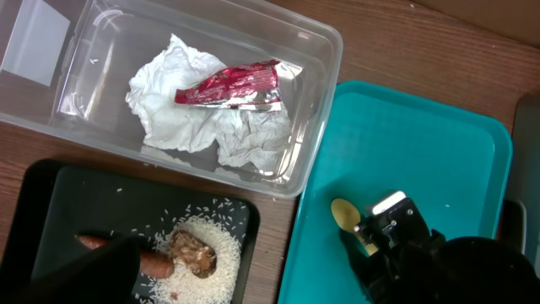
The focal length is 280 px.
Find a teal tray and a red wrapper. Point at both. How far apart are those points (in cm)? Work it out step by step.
Teal tray: at (413, 144), depth ~ 40.7 cm
Red wrapper: at (240, 88), depth ~ 32.5 cm
Gap in the image plane ~ 25.7 cm
Depth gap = 40.7 - 32.5 = 8.2 cm
Total distance = sqrt(gap in the image plane**2 + depth gap**2) = sqrt(25.7**2 + 8.2**2) = 27.0 cm
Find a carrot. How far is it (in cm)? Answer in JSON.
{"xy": [156, 263], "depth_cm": 34.0}
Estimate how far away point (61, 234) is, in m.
0.341
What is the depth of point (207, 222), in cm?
36.4
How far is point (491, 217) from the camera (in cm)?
41.5
